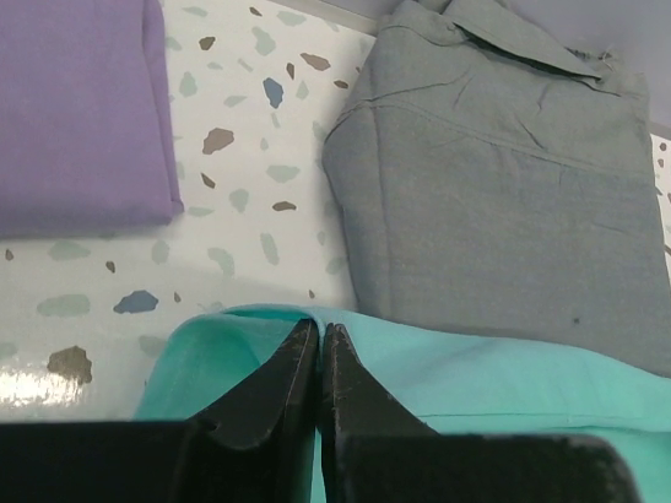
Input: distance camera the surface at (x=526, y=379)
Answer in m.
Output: Roughly 0.240 meters from the viewpoint.
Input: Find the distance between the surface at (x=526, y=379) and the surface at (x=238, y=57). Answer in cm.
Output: Approximately 25.3 centimeters.
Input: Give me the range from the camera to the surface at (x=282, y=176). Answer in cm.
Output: Depth: 28.7 centimeters.
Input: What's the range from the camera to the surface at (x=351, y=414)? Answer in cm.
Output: 7.9 centimeters.
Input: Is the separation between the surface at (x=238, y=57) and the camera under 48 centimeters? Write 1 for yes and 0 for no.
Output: 1
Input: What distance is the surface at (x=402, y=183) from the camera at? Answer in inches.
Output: Close to 11.2 inches.
